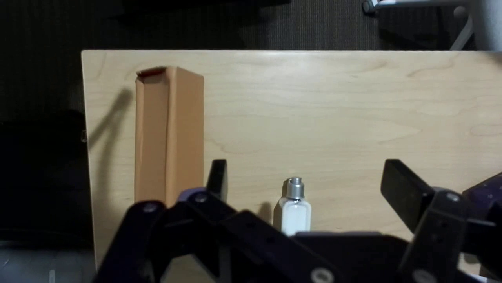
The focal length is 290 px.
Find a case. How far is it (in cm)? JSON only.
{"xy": [185, 129], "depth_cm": 25.4}
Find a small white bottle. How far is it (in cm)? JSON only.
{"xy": [295, 215], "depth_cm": 28.7}
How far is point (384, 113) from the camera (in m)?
0.322
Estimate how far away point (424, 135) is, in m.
0.330
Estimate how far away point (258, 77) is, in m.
0.302
